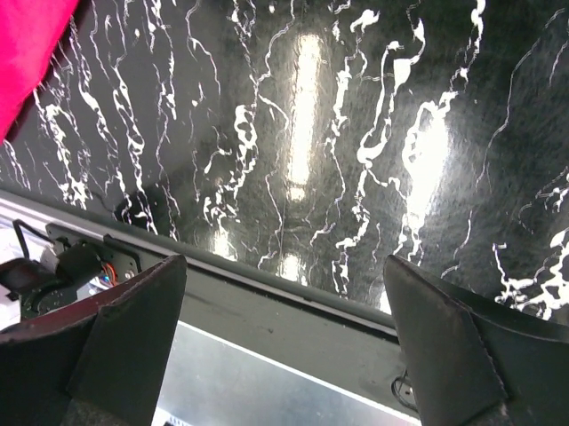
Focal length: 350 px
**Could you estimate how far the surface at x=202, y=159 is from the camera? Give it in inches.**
I'd say 15.7 inches.

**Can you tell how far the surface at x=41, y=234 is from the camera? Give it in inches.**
Looks like 22.8 inches.

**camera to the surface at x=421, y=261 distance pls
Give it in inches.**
Approximately 13.8 inches.

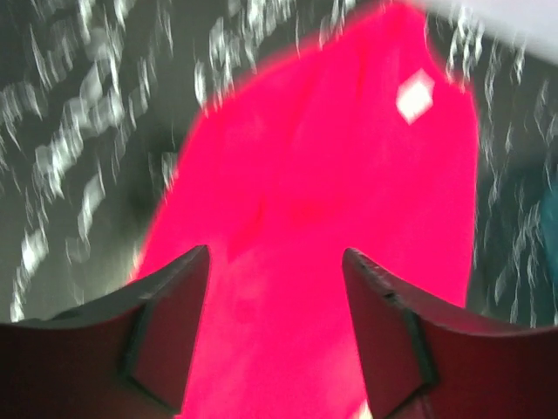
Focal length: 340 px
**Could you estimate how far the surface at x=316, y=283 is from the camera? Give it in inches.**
I'd say 14.5 inches.

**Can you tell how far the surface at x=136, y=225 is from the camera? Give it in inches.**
Looks like 13.3 inches.

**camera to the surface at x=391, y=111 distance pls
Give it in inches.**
Approximately 15.7 inches.

